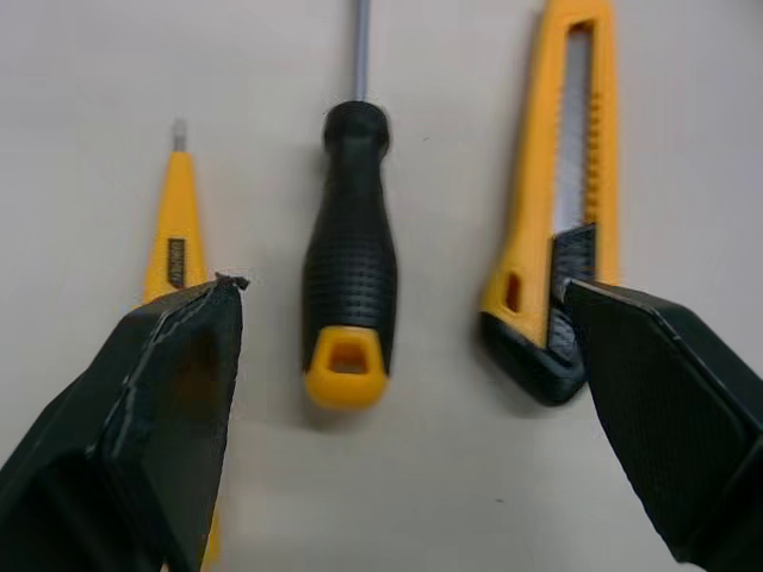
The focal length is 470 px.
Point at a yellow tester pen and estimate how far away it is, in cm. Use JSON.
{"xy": [563, 237], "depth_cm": 13.4}
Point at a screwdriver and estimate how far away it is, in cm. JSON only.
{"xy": [351, 262], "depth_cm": 12.1}
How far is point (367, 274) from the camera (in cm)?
12.1
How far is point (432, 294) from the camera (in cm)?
13.1
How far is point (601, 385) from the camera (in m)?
0.09
